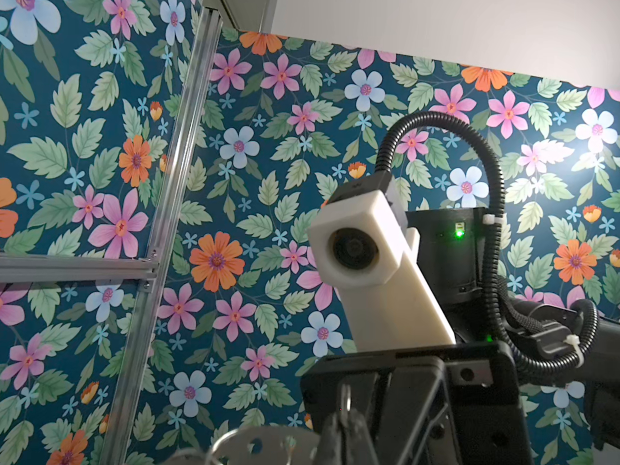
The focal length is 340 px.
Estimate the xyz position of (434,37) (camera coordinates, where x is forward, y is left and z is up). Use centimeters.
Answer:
(76.1, -28.9, 42.0)

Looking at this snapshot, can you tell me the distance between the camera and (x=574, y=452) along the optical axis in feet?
2.008

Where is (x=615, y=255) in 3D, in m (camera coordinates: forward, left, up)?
(0.634, -0.641, -0.046)

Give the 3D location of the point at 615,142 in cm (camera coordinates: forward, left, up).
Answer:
(65.3, -65.5, 18.0)

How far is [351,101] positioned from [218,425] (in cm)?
70.6

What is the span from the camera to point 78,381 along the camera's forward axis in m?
0.622

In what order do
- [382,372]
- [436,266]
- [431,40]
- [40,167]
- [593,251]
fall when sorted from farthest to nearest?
[431,40] → [593,251] → [40,167] → [436,266] → [382,372]

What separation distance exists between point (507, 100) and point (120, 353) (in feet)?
3.105

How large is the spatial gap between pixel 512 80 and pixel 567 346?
0.670 metres

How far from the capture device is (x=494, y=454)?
5.33 inches

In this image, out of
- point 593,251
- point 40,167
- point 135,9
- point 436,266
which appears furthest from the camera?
point 593,251

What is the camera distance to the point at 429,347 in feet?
0.506

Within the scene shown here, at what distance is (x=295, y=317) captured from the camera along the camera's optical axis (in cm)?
71.7

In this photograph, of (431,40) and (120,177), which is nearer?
(120,177)

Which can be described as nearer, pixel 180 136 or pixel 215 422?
pixel 215 422

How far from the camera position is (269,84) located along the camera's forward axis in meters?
0.778

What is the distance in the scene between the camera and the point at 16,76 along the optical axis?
44.5 cm

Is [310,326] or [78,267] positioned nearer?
[78,267]

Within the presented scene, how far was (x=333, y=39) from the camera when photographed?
0.801 metres

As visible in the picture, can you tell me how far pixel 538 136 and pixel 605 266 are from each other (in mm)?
292

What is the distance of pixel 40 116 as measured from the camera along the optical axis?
48.1 centimetres

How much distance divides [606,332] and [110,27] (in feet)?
2.424

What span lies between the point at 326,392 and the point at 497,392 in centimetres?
7.9
